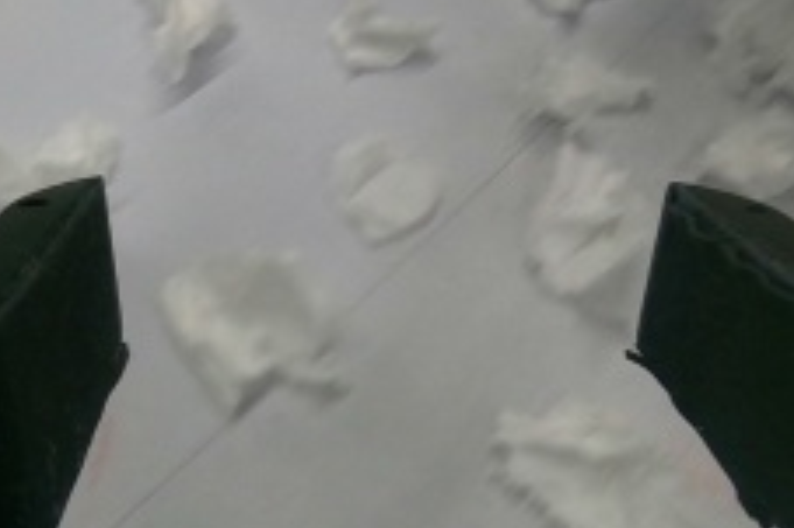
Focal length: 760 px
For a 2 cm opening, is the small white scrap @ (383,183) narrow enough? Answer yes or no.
No.
